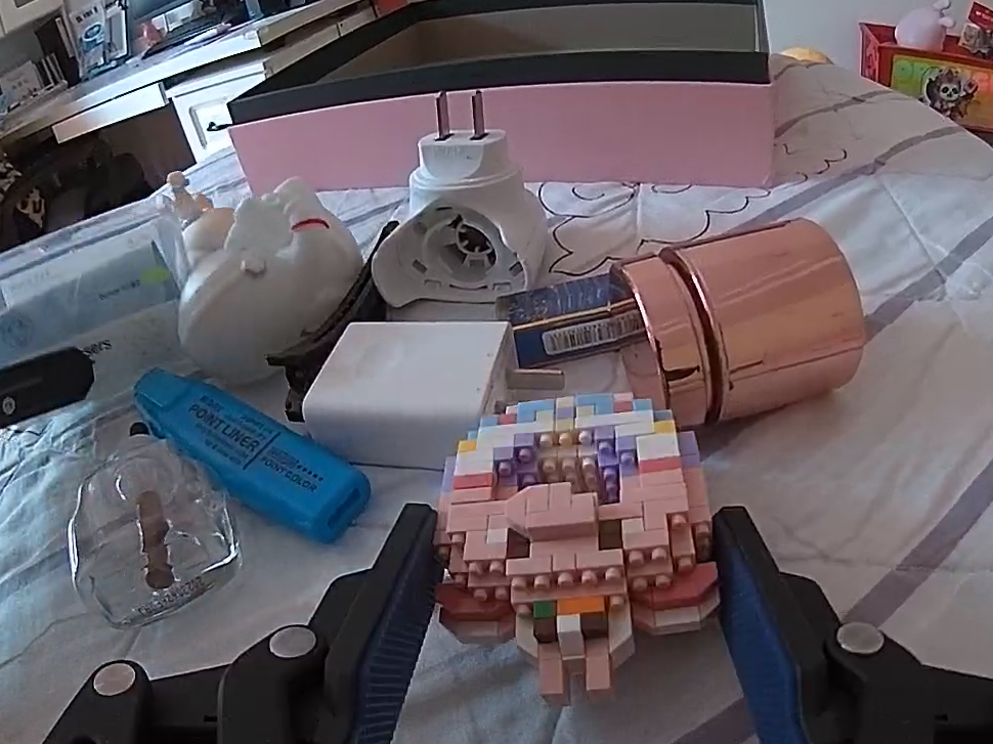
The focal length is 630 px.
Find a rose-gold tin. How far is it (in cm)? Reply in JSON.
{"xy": [756, 321], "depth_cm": 13.5}
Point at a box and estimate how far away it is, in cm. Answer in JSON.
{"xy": [972, 90], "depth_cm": 99.4}
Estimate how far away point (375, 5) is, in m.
1.274
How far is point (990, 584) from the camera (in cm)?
10.9
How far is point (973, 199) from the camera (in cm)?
22.7
